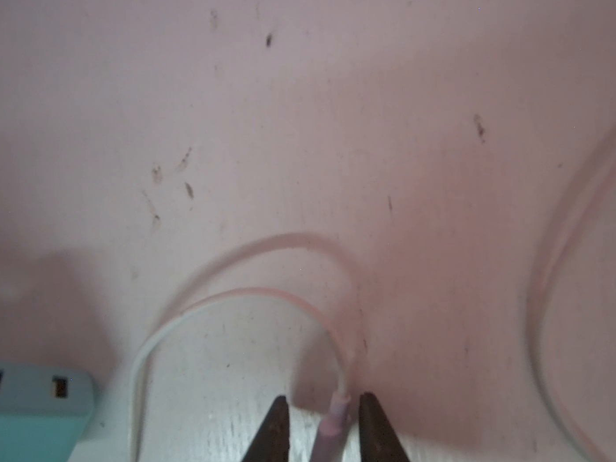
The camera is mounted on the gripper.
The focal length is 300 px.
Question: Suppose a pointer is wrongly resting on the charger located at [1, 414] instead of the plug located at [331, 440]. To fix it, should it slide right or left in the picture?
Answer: right

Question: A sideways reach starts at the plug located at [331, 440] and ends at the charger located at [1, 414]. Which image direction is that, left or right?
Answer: left

